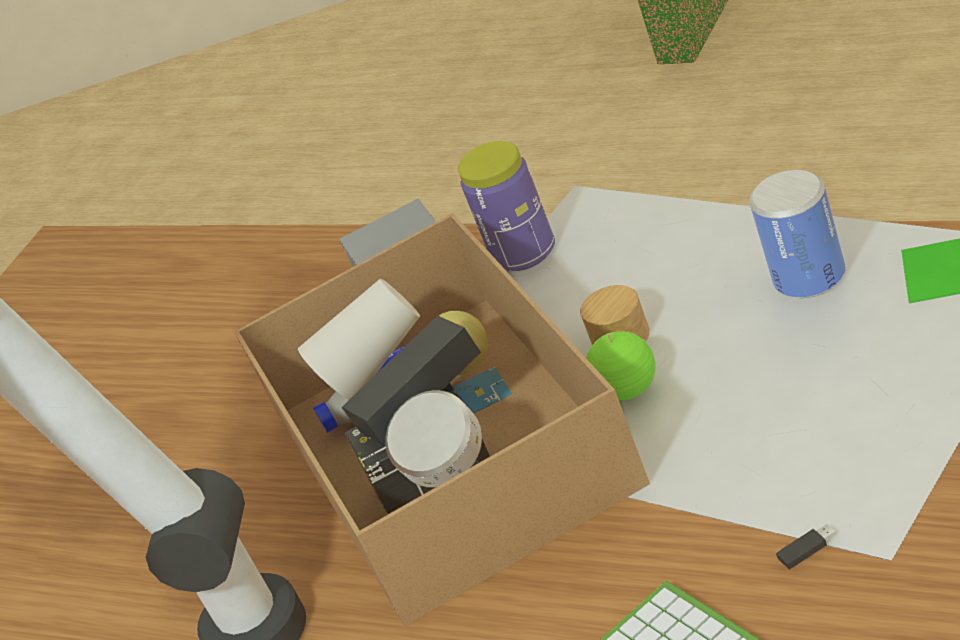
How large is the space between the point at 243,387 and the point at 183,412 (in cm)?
7.2

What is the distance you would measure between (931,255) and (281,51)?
263.3 centimetres

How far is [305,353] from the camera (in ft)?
5.863

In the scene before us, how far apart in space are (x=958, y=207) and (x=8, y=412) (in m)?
1.603

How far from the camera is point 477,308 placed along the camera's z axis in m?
1.958

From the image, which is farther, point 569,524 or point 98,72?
point 98,72

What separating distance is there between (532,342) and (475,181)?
0.656 feet

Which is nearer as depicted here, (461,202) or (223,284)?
(223,284)

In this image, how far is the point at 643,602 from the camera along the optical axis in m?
1.539

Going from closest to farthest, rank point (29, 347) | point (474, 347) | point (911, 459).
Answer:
point (29, 347) → point (911, 459) → point (474, 347)

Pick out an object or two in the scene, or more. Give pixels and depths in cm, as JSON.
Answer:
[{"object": "jar", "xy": [506, 205], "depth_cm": 193.1}, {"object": "cylinder", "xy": [614, 313], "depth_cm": 180.3}]

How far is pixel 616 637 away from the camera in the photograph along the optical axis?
151.4 cm

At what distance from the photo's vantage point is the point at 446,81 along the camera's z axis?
382.7 cm

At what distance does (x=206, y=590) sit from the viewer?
5.214 feet

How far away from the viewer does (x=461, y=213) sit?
3.418 meters

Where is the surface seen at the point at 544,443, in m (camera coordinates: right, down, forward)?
(0.057, 0.109, 1.593)

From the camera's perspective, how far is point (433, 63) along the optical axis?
390.7cm

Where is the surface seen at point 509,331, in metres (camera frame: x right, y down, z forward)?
(0.031, 0.012, 1.908)
